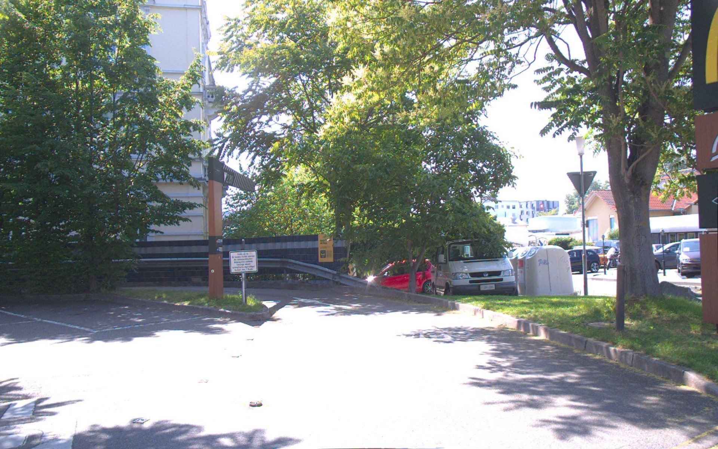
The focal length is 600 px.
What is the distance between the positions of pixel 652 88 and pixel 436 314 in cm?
567

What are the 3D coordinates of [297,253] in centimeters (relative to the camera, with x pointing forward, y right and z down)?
(1986, -221, 103)

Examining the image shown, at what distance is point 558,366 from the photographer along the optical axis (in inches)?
274

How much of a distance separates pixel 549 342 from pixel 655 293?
7.50ft

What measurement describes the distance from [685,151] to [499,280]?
718cm

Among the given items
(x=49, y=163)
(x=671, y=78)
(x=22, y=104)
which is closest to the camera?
(x=671, y=78)

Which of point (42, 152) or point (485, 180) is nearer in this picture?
point (42, 152)

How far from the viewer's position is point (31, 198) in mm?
14672

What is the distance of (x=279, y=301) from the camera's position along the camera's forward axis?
52.2 ft

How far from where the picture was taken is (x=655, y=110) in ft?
31.2

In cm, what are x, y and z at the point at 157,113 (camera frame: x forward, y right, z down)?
(1569, -537, -266)

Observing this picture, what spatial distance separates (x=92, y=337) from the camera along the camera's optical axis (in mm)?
10746

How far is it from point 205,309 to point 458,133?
845cm

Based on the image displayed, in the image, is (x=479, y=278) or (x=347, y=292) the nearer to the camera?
(x=479, y=278)

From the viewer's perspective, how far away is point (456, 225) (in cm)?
1567

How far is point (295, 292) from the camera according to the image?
17872mm

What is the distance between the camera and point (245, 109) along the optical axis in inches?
738

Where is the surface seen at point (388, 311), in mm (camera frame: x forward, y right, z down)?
(13011, 515, 1857)

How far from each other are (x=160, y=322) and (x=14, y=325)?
300 centimetres

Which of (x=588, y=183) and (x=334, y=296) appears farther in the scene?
(x=588, y=183)

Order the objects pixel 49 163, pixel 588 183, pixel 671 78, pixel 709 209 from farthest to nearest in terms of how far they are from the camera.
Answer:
pixel 588 183
pixel 49 163
pixel 671 78
pixel 709 209

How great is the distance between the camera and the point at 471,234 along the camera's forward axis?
660 inches

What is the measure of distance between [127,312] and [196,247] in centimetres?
697
